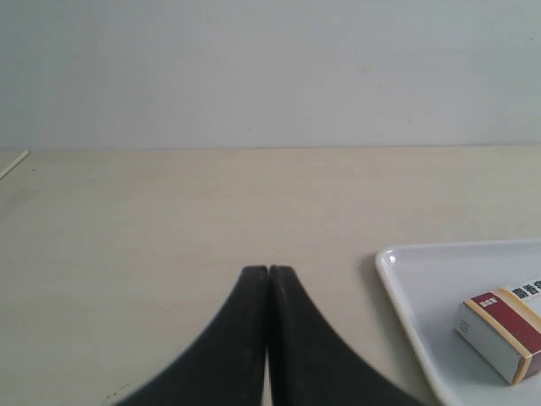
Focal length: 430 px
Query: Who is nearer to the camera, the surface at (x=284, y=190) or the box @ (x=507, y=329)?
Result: The box @ (x=507, y=329).
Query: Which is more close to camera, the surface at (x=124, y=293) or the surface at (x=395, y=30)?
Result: The surface at (x=124, y=293).
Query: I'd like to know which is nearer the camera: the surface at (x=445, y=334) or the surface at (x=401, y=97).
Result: The surface at (x=445, y=334).
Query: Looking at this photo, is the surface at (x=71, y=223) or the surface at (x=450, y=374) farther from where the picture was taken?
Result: The surface at (x=71, y=223).
